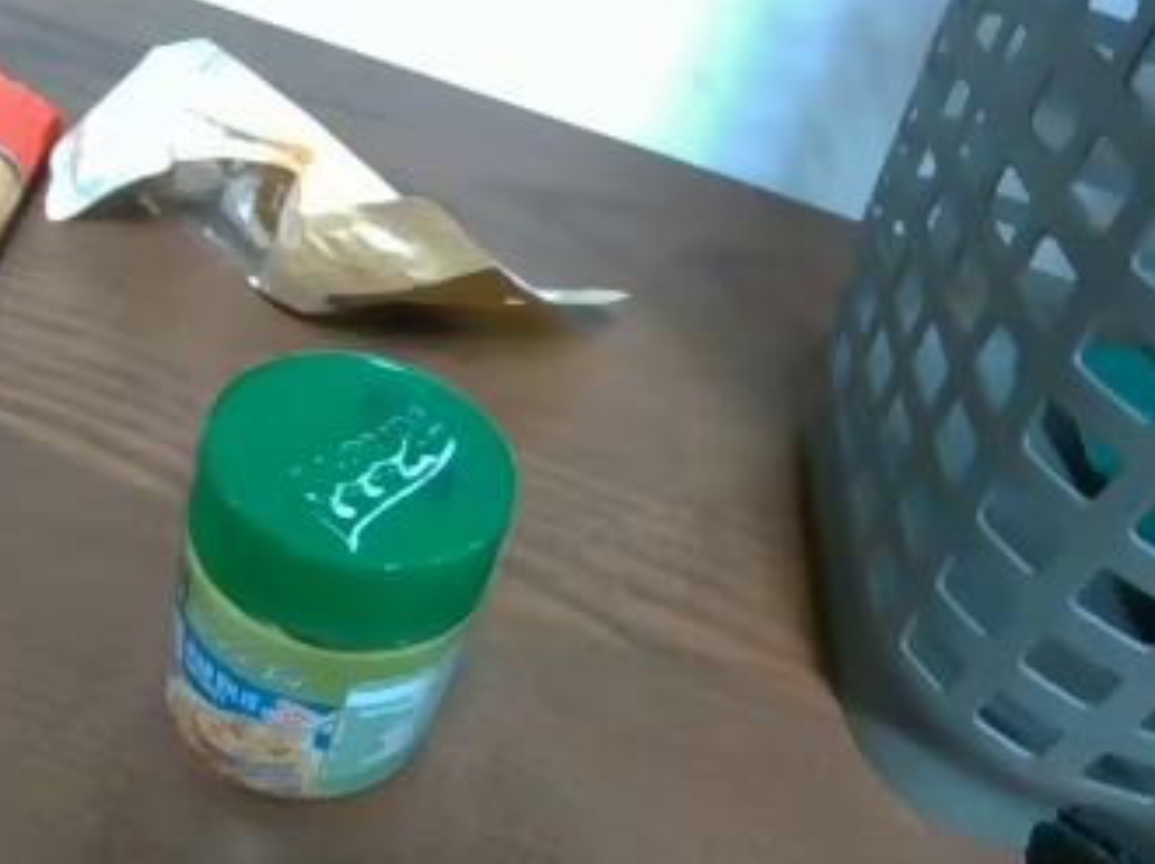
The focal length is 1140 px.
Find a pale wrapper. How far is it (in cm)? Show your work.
Pixel: (194, 145)
Edge pixels: (89, 115), (597, 307)
Size in the image = √((597 - 89)² + (307 - 115)²) = 543 px
Actual size ≈ 20.1 cm
Distance = focal length × actual size / size in the image = 1140 × 20.1 / 543 = 42.2 cm
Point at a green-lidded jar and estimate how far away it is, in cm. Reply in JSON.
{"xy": [355, 470], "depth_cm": 22.7}
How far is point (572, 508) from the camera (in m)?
0.37
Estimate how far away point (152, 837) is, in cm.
24.8
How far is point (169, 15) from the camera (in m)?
0.58
